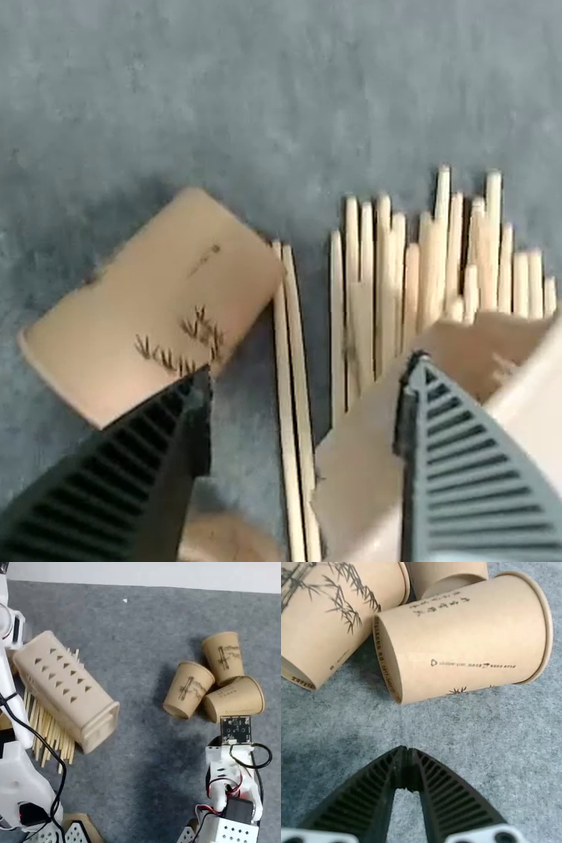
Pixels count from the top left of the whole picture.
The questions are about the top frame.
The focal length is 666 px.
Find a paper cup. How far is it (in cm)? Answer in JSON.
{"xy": [146, 304], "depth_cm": 23.4}
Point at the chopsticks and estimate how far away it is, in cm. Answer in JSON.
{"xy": [407, 261], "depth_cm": 27.3}
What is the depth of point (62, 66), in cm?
32.0
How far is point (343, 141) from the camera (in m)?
0.29
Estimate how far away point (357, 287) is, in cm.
27.7
